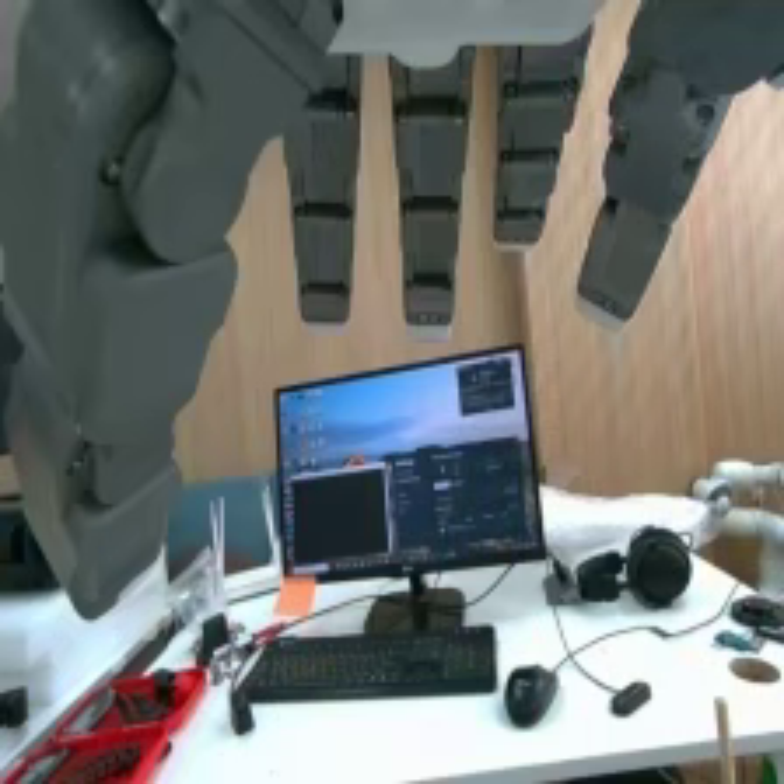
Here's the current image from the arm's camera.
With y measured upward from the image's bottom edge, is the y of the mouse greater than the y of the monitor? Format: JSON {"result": "no"}
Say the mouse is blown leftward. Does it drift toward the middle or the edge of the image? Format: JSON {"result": "the middle"}
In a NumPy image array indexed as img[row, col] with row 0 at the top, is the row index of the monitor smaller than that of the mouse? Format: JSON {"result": "yes"}
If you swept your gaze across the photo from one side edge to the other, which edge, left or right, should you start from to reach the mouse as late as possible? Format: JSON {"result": "left"}
